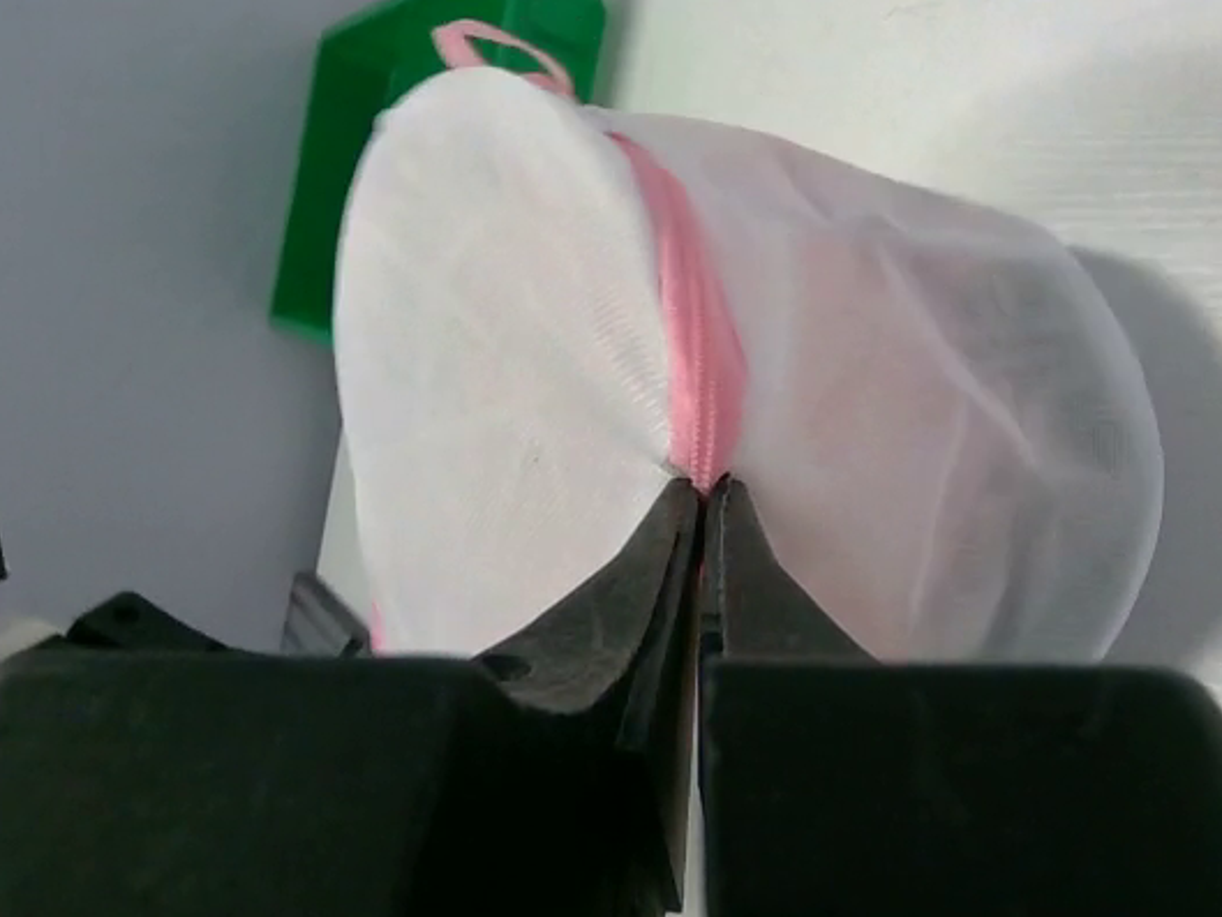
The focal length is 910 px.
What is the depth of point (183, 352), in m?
0.71
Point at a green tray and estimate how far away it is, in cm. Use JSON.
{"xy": [377, 54], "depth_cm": 72.0}
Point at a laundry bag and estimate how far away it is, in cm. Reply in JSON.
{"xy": [597, 303], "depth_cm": 16.9}
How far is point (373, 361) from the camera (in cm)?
23.5
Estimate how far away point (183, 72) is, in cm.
68.7
